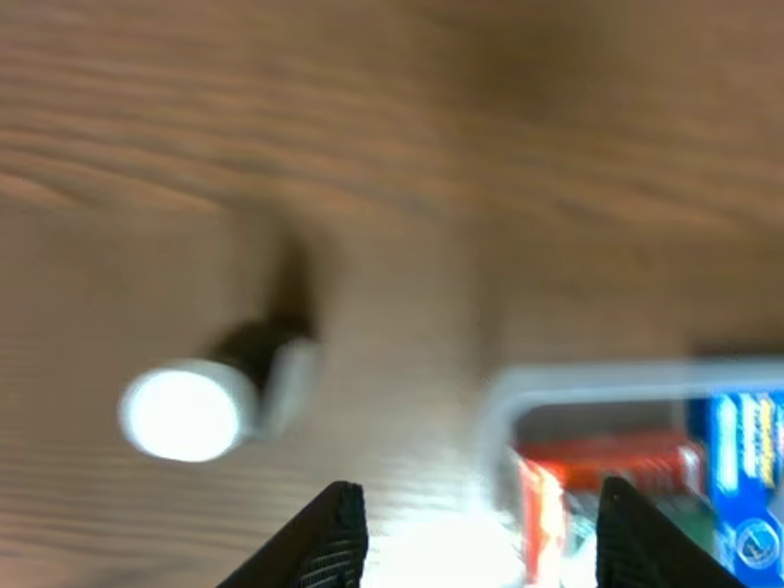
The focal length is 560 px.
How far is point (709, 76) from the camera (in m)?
0.288
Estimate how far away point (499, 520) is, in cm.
29.3
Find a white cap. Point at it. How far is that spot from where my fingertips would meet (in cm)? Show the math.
Where the fingertips would meet: at (460, 509), depth ≈ 9.5 cm
White cap: at (189, 401), depth ≈ 17.5 cm
Forward = object depth - fingertip depth = 17.5 - 9.5 = 8.0 cm
Right of the fingertips ≈ -8.6 cm
Down from the fingertips ≈ -0.5 cm
Straight-line distance = √(forward² + right² + down²) = √(8.0² + (-8.6)² + (-0.5)²) = 11.8 cm
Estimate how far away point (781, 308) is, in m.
0.295
